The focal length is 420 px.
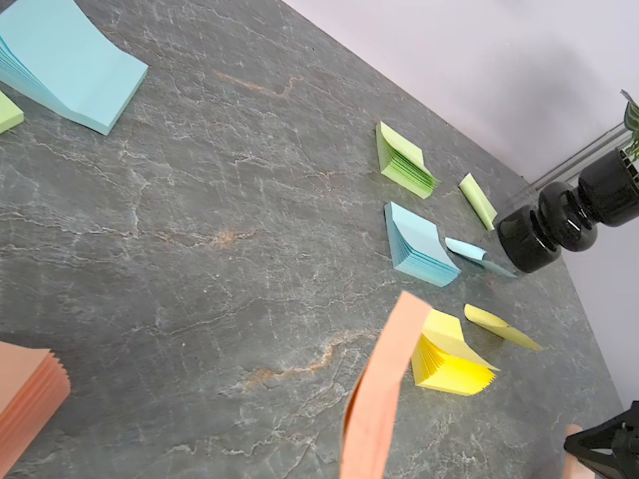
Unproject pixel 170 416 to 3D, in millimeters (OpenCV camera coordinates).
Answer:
(-82, 93, 232)

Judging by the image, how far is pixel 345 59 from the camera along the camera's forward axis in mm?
589

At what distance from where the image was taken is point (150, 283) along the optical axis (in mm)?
265

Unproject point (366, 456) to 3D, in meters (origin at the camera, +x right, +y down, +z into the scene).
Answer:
(0.010, 0.045, 0.088)

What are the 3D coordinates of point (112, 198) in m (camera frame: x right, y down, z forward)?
(-0.131, -0.023, 0.280)

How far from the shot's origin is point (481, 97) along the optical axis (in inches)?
28.60

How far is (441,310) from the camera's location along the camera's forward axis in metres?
0.445

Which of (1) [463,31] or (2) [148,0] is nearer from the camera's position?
(2) [148,0]

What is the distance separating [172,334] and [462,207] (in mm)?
463

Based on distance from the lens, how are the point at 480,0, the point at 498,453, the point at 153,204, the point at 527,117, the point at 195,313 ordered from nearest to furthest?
the point at 195,313 → the point at 153,204 → the point at 498,453 → the point at 480,0 → the point at 527,117

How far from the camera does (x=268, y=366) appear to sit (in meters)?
0.285

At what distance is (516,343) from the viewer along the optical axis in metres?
0.501

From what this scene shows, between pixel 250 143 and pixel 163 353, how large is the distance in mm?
203

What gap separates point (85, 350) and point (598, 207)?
1.954ft

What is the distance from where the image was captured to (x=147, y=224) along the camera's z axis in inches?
11.20

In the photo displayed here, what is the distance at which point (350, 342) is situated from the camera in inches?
13.43

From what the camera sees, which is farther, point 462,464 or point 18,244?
point 462,464

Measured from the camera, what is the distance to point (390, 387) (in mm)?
97

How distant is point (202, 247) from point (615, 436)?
1.101ft

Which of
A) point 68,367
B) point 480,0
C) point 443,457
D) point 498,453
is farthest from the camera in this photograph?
point 480,0

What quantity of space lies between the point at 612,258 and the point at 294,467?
724 mm

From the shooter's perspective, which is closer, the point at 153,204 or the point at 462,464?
the point at 153,204

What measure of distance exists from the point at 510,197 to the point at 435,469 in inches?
21.57
